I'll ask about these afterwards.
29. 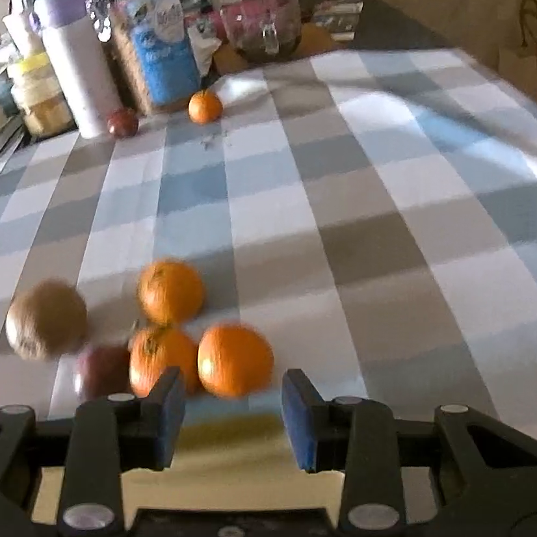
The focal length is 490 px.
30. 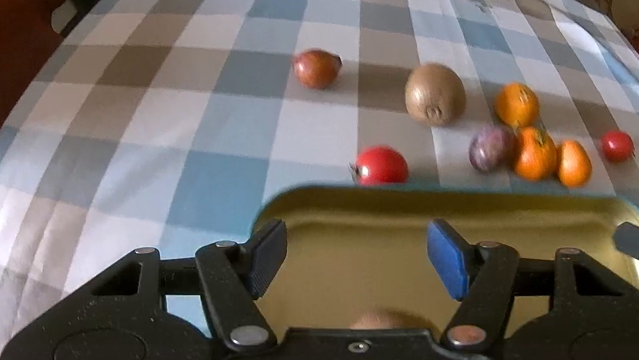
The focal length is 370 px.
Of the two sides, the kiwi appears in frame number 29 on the left.
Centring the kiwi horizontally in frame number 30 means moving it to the left.
